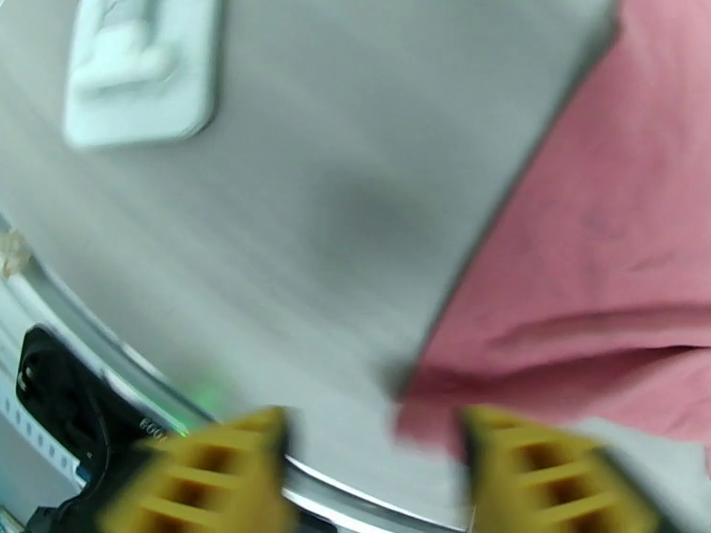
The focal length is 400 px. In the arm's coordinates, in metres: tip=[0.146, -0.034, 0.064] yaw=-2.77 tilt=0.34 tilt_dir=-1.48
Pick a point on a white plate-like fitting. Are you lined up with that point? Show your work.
White plate-like fitting: at (144, 62)
Where the gripper would land: (354, 339)
Error right in the image ≈ -0.074 m
Error up in the image ≈ 0.104 m
Image right, in the arm's axes = (cos(yaw), sin(yaw)) = (cos(-2.77), sin(-2.77)) = (-0.932, -0.363)
Image up, in the arm's axes = (-sin(yaw), cos(yaw)) = (0.363, -0.932)
Move = error right × image right + error up × image up = -0.074 × (-0.932, -0.363) + 0.104 × (0.363, -0.932) = (0.107, -0.070) m
Goal = tip + move = (0.146, -0.034) + (0.107, -0.070) = (0.253, -0.104) m
Length of the move = √(0.107² + (-0.070)²) = 0.128 m
Lined up (within 0.02 m)? 0.128 ≥ 0.02, so no
